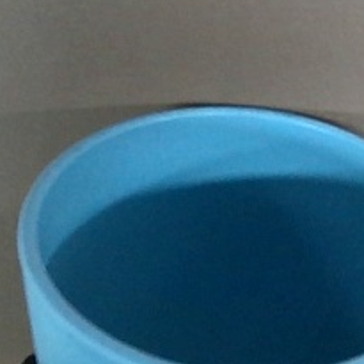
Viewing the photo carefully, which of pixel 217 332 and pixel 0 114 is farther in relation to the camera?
pixel 217 332

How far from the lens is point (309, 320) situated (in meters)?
0.17

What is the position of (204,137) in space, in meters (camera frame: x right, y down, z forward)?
(0.005, -0.010, 0.153)

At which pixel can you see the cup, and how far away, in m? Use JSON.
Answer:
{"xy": [238, 316], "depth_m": 0.177}

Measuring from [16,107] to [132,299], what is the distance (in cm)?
5.2

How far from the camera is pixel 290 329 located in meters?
0.17

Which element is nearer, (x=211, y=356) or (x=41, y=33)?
(x=41, y=33)

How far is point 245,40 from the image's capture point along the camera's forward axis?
0.14m

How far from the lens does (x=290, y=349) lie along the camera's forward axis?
0.577ft

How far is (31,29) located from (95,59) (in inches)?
0.57

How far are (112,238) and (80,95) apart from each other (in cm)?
3.3

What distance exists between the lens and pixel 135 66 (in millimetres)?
149

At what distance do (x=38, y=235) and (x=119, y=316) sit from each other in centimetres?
5.0

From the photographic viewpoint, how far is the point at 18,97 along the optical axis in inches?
6.09

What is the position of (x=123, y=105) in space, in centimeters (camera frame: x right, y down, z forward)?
(-1.3, -1.7, 15.3)

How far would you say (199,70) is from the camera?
147 millimetres

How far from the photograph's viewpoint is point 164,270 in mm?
169

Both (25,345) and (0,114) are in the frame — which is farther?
(25,345)
